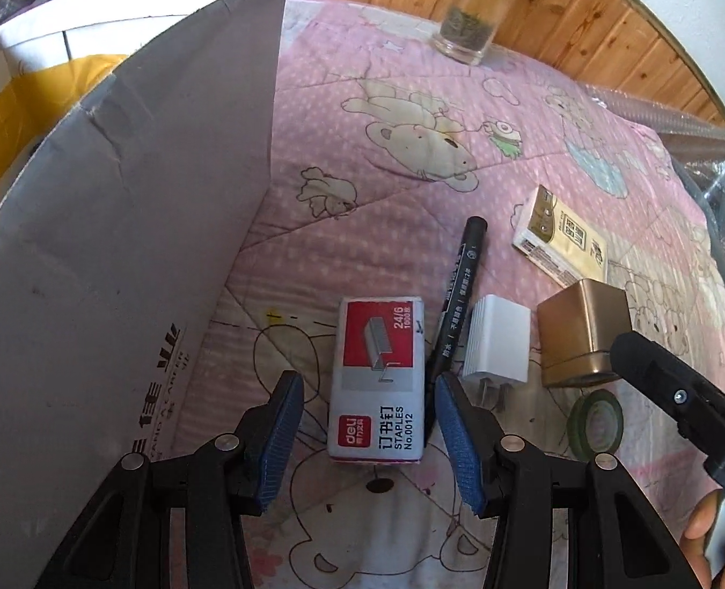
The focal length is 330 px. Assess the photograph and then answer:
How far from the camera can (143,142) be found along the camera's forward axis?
51 millimetres

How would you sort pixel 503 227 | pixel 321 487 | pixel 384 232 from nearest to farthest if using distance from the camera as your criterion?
pixel 321 487 → pixel 384 232 → pixel 503 227

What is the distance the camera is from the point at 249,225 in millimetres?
157

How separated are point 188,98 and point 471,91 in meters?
0.300

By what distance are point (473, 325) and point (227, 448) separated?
130 millimetres

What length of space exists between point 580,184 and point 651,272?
12.1 centimetres

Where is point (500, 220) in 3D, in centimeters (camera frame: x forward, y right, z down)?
(20.6, 9.4, -5.0)

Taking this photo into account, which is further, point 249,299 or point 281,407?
point 249,299

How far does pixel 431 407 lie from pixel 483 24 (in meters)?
0.389

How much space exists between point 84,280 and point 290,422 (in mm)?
73

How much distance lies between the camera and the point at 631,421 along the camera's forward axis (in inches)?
6.74

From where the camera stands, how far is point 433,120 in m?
0.234

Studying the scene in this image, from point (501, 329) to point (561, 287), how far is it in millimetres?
85

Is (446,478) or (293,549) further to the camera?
(446,478)

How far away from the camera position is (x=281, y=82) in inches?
8.44

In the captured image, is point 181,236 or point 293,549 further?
point 293,549

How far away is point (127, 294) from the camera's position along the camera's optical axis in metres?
0.062

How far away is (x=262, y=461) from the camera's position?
7.1 centimetres

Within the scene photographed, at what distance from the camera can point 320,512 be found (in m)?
0.119

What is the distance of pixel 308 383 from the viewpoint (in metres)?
0.140

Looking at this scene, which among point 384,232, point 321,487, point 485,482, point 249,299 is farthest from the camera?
point 384,232

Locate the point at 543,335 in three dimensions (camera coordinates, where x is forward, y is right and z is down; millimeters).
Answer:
(172, 106, 24)

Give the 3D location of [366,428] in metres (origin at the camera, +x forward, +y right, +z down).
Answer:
(0.120, 0.002, 0.052)
